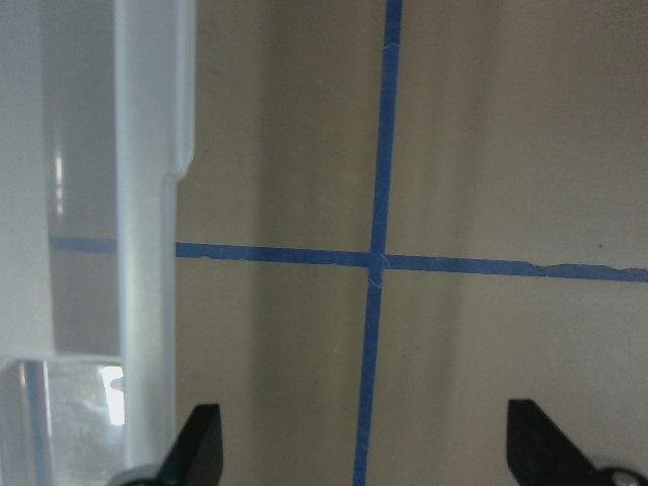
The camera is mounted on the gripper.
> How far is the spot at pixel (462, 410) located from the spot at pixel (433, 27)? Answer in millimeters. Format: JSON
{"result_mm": 258}
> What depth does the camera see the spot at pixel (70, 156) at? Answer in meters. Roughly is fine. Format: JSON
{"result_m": 0.30}
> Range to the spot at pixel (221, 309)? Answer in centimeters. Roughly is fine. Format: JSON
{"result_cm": 32}
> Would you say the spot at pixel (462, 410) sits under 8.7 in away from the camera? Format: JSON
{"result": false}
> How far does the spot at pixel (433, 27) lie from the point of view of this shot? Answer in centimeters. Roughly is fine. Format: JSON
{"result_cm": 29}
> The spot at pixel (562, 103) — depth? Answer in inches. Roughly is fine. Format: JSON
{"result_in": 12}
